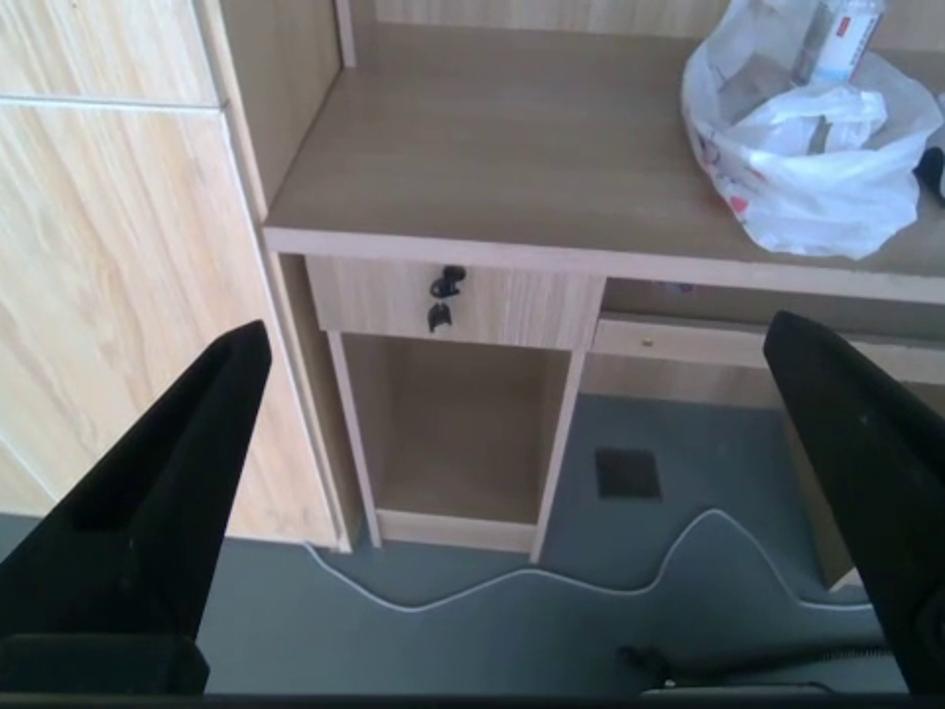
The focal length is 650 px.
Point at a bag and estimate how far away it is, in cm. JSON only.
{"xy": [812, 148], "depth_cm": 52.1}
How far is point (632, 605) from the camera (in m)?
1.017
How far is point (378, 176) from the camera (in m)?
0.620
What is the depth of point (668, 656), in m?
0.972
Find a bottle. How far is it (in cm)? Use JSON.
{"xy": [841, 58], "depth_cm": 58.4}
